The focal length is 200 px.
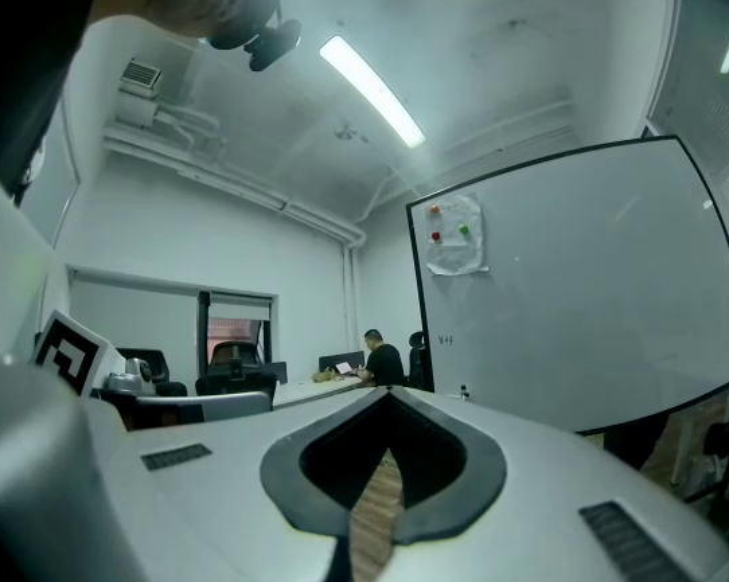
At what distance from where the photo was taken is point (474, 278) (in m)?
0.581

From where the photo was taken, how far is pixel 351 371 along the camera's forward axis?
97.98 inches

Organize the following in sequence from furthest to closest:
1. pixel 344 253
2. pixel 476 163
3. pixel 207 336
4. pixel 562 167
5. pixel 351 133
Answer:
1. pixel 344 253
2. pixel 476 163
3. pixel 207 336
4. pixel 351 133
5. pixel 562 167

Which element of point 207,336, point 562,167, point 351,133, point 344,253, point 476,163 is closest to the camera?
point 562,167

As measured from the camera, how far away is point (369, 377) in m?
2.139

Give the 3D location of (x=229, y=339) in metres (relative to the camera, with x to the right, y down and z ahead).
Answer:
(-1.571, 0.549, 2.140)

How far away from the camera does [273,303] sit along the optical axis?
2.429 m

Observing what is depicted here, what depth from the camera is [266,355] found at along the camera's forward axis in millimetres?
2365

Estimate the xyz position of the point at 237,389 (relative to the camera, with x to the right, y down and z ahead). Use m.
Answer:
(-0.794, 0.594, 1.098)

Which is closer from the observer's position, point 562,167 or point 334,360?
point 562,167

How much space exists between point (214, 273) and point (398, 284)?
2.298 metres

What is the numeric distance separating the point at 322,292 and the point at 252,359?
170.2cm

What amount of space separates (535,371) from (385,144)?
280.4 centimetres

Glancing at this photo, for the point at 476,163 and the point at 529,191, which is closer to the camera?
the point at 529,191

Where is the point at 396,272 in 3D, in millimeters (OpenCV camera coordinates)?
(463, -280, 2952)

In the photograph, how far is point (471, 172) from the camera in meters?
2.331

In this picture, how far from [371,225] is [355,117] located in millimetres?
1693

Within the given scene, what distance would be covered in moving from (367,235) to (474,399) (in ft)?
10.243

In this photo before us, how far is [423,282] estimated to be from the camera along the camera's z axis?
2.269 ft

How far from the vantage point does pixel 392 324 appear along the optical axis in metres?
2.892

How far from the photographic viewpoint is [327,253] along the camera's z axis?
309.4 centimetres

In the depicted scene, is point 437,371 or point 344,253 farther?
point 344,253

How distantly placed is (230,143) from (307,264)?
184.0cm
